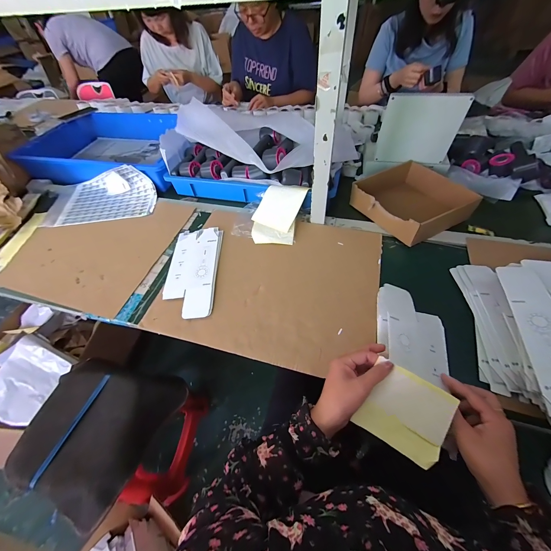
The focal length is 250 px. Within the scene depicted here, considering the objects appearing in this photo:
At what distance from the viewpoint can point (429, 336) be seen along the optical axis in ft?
1.52

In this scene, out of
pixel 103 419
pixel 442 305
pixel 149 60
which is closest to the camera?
pixel 442 305

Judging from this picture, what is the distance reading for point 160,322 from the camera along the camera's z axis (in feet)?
1.80

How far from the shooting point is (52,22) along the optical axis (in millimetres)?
1764

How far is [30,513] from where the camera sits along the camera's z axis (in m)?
0.90

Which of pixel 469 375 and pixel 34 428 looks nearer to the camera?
pixel 469 375

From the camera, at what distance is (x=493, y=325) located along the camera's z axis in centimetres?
47.9

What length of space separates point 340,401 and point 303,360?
0.14 m

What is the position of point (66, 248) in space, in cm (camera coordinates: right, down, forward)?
(-62.4, -8.0, 73.6)

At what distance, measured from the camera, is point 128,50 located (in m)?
1.98

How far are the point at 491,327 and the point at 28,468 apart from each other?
3.702 ft

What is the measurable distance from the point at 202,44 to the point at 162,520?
83.29 inches

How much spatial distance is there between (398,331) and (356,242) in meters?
0.28

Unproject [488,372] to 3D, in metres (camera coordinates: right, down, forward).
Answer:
(0.383, 0.174, 0.443)

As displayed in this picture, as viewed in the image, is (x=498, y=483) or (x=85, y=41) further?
(x=85, y=41)

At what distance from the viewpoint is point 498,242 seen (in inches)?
24.23

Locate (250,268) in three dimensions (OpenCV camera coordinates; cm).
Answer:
(-6.5, -1.9, 64.0)

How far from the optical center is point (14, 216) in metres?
0.80

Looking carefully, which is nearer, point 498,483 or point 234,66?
point 498,483

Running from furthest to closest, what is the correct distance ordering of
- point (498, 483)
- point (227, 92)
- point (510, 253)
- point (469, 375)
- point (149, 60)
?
point (149, 60) > point (227, 92) > point (510, 253) > point (469, 375) > point (498, 483)

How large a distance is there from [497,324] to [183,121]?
957mm

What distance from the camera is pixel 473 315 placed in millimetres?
508

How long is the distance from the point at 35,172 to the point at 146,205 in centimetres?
49.6
